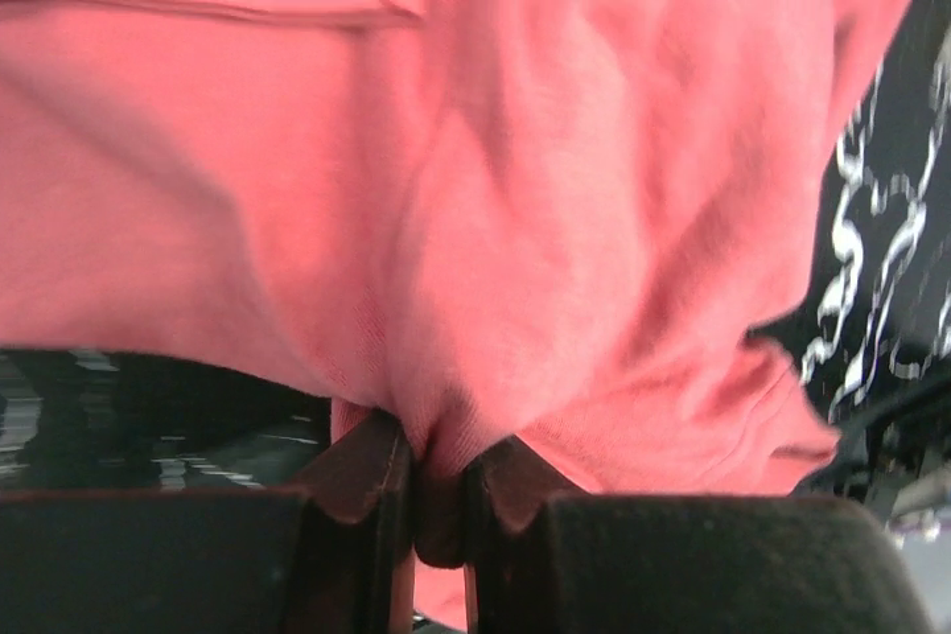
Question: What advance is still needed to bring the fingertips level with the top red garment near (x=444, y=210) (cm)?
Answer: 0.7

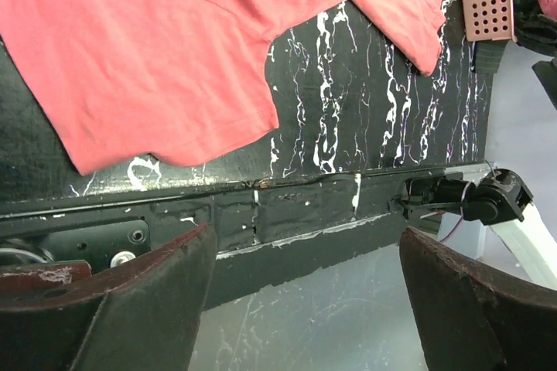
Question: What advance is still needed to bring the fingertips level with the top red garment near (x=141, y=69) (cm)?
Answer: 16.0

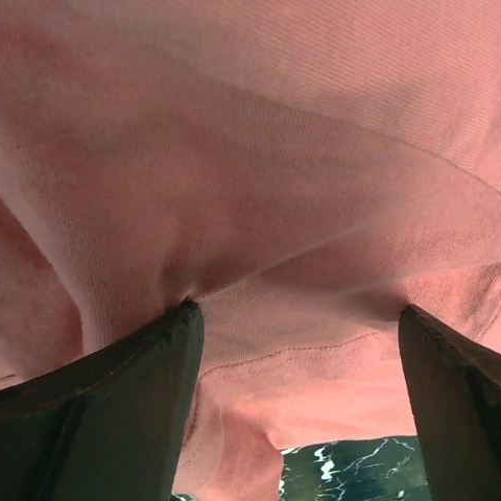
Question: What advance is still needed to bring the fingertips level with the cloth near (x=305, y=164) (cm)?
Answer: 1.2

